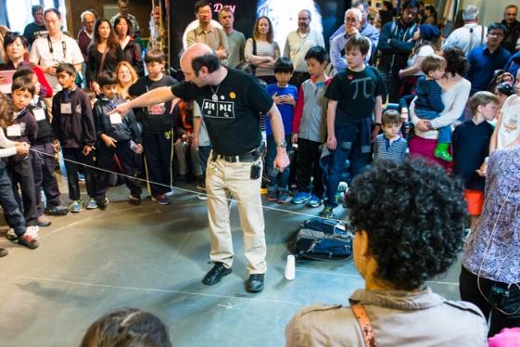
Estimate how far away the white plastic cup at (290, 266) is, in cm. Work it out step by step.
Opposite edges: (290, 254), (289, 280)
True size ≈ 20.1 cm
Size in the image = √((290 − 289)² + (280 − 254)²) = 26 px
Focal length ≈ 550 px
Depth = focal length × true size ÷ size in the image = 550 × 20.1 ÷ 26 = 425.2 cm
